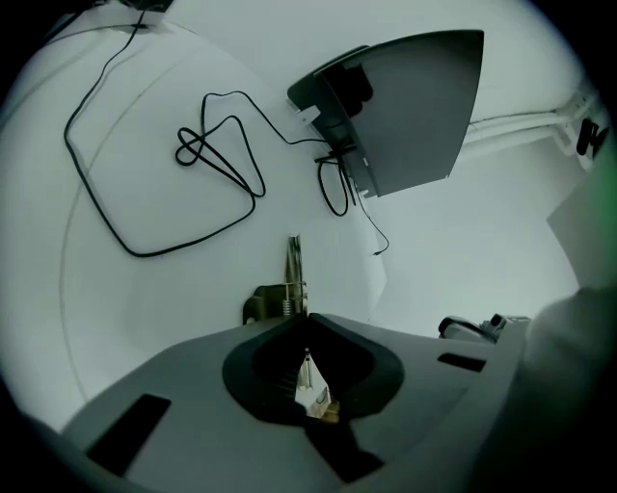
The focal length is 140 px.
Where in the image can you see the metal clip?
[292, 273]

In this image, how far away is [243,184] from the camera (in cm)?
13.3

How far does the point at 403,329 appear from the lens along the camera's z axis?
3.088 ft

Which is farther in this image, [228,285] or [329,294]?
[329,294]

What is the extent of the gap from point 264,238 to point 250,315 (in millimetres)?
74

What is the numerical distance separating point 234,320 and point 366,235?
667 mm

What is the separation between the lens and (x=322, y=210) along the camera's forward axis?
0.28 m

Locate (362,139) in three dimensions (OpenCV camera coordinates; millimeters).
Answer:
(152, -288, 332)

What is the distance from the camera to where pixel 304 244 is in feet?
0.66

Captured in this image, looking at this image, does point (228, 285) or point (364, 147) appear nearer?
point (228, 285)

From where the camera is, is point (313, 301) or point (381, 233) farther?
point (381, 233)

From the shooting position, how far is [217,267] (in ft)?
0.32

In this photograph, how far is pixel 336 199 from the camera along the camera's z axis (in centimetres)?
38.7

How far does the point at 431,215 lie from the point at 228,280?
49.48 inches

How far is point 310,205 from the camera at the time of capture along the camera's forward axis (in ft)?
0.81

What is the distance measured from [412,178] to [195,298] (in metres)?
0.76

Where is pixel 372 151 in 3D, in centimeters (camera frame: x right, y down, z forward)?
(20.0, -28.5, 37.9)

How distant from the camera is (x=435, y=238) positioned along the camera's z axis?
0.85 m
